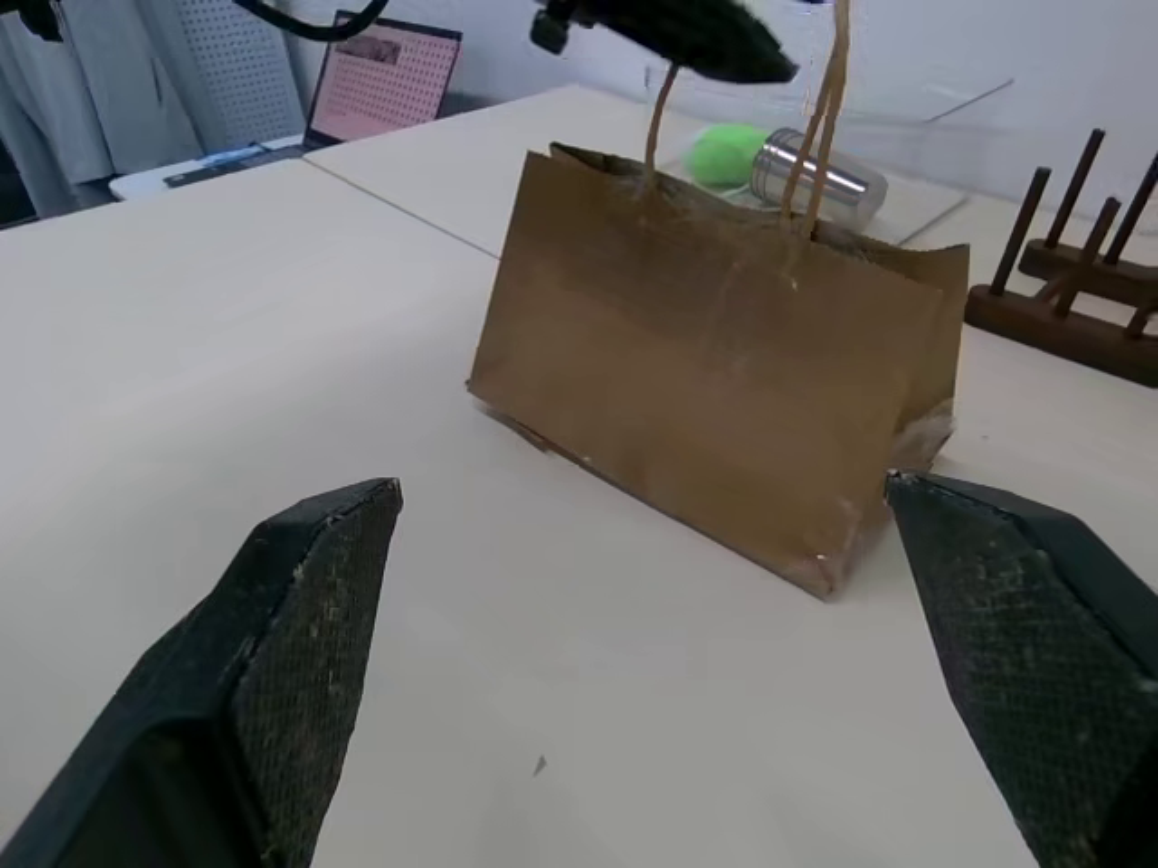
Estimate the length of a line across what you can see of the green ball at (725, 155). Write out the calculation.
True size ≈ 5.3 cm
Opposite edges: (697, 143), (752, 166)
Size in the image = √((752 − 697)² + (166 − 143)²) = 60 px
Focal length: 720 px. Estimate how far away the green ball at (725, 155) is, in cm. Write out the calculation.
Distance from the camera = focal length × true size ÷ size in the image = 720 × 5.3 ÷ 60 = 63.6 cm
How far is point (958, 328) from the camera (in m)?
0.251
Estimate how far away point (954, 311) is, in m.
0.245
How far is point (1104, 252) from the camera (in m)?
0.520
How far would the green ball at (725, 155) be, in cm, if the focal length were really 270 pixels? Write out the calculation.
Distance from the camera = focal length × true size ÷ size in the image = 270 × 5.3 ÷ 60 = 23.9 cm
